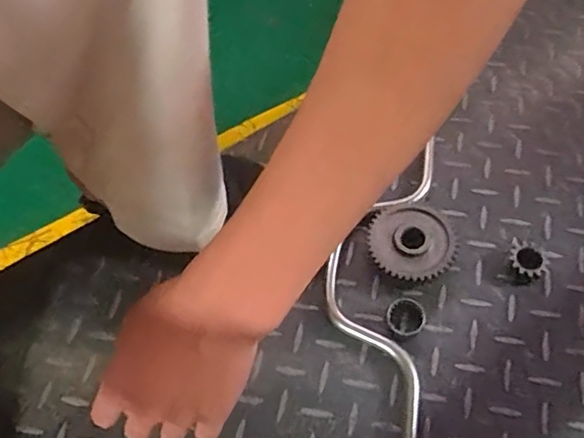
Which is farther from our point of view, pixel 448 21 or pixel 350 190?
pixel 350 190

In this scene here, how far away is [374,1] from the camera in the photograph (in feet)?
0.736

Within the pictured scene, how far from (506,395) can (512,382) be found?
0.012 meters

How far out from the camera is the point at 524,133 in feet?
1.698

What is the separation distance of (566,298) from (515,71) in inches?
9.88

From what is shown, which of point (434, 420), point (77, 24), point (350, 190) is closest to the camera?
point (77, 24)

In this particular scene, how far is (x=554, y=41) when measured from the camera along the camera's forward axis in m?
0.571

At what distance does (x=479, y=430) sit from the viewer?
0.399 metres

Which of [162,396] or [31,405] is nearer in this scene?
[162,396]

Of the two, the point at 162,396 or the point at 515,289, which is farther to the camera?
the point at 515,289

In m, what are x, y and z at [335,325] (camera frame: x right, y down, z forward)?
(0.036, 0.087, 0.439)

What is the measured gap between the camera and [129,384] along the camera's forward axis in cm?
29.6

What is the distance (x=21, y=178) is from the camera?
42.19 inches

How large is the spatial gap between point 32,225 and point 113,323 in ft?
2.406

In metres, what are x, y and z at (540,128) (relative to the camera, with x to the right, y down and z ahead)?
(0.242, -0.088, 0.519)

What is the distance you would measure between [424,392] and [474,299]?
8.9cm

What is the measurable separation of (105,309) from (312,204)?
27.6 centimetres

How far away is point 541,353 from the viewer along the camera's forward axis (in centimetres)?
42.3

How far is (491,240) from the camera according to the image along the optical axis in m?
0.469

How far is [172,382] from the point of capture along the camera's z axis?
0.956ft

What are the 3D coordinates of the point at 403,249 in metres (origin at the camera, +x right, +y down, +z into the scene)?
(0.094, 0.025, 0.449)

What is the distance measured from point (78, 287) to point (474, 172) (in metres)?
0.377

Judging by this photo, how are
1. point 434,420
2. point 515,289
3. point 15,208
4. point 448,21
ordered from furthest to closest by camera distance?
point 15,208 → point 515,289 → point 434,420 → point 448,21
